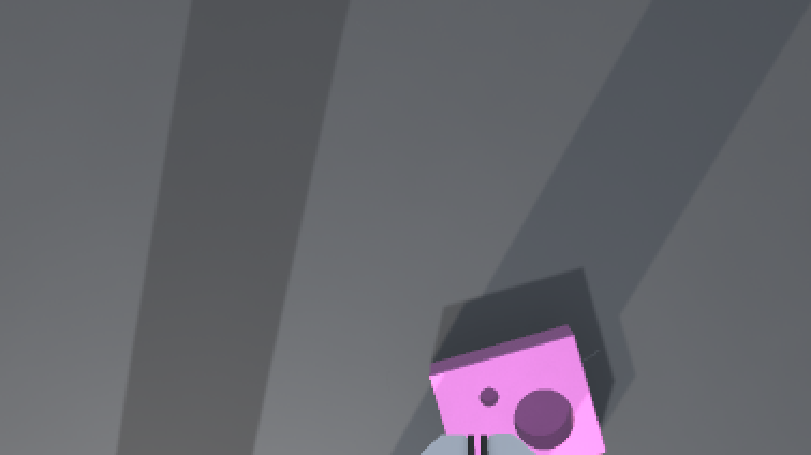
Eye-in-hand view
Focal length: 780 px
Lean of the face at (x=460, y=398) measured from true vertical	90 degrees
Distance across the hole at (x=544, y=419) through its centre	0.025 meters
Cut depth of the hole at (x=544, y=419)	0.016 meters
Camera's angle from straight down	6 degrees
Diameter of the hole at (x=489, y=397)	0.008 meters
